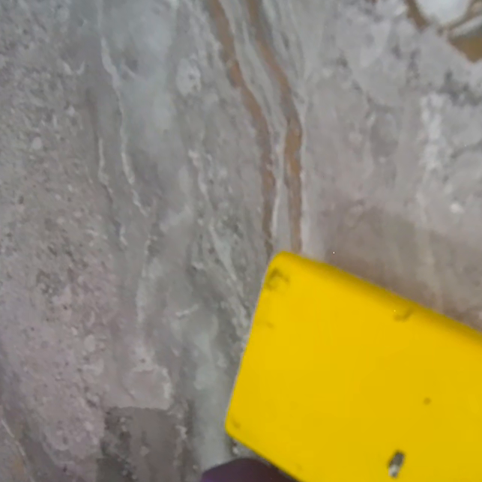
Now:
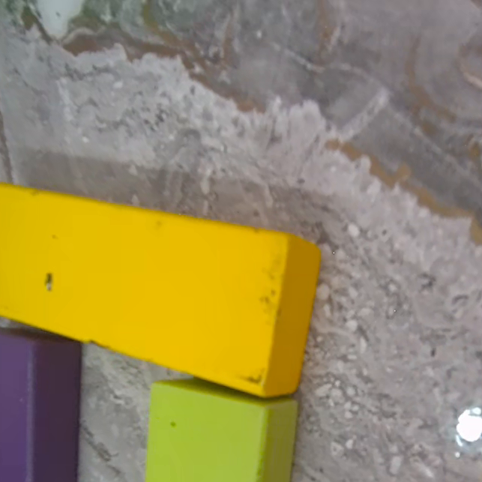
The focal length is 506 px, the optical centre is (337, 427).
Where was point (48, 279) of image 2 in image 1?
[396, 460]
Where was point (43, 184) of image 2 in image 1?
[354, 255]
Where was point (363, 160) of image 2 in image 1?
out of view
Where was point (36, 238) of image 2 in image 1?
[386, 387]
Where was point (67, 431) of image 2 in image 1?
out of view
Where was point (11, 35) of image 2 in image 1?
[347, 1]
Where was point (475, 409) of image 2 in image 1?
out of view
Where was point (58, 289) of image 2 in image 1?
out of view
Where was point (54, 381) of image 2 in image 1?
out of view
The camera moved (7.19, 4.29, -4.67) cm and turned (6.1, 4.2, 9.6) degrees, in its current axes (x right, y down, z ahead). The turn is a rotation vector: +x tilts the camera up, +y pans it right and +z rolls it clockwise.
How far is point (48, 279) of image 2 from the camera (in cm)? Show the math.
In image 1: (396, 460)
Lens distortion: small, but non-square pixels can throw off triangulation
Depth ≈ 11.8 cm
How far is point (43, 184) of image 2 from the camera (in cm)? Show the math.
In image 1: (354, 255)
Lens distortion: small, but non-square pixels can throw off triangulation
Depth ≈ 13.5 cm
